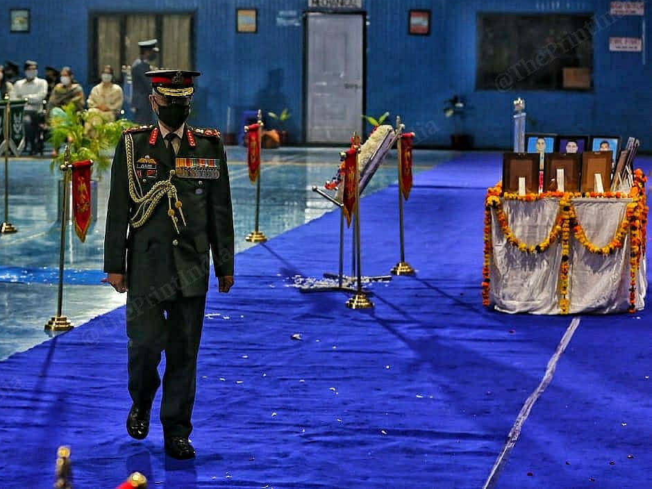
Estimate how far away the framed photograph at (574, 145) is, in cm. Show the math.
Edges: (555, 144), (588, 144)
Actual size ≈ 24.9 cm
Apparent size = 588 − 555 = 33 px
Focal length ≈ 1280 px
Distance from the camera = focal length × actual size / apparent size = 1280 × 24.9 / 33 = 965.8 cm
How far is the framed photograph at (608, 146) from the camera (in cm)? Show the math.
Edges: (590, 148), (620, 148)
Actual size ≈ 22.0 cm
Apparent size = 620 − 590 = 30 px
Distance from the camera = focal length × actual size / apparent size = 1280 × 22.0 / 30 = 938.7 cm
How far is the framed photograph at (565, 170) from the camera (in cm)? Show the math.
Edges: (565, 153), (565, 191)
Actual size ≈ 26.9 cm
Apparent size = 191 − 153 = 38 px
Distance from the camera = focal length × actual size / apparent size = 1280 × 26.9 / 38 = 906.1 cm
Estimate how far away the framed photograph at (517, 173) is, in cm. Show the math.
Edges: (525, 152), (525, 193)
Actual size ≈ 28.5 cm
Apparent size = 193 − 152 = 41 px
Distance from the camera = focal length × actual size / apparent size = 1280 × 28.5 / 41 = 889.8 cm
